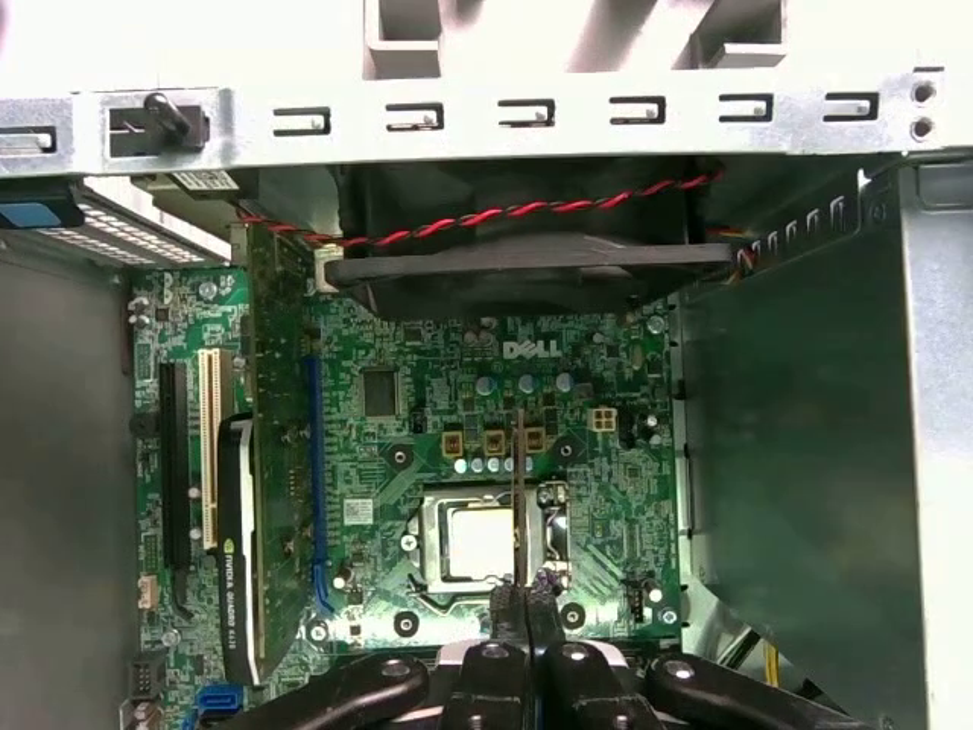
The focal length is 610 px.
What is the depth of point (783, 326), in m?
0.190
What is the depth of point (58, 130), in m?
0.116
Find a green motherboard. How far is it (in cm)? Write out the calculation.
Pixel: (397, 418)
Opposite edges: (138, 485), (673, 462)
Span in pixels = √((673 - 138)² + (485 - 462)²) = 535 px
True span ≈ 24.3 cm
Distance = focal length × true span / span in pixels = 610 × 24.3 / 535 = 27.7 cm
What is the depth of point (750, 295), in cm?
21.1
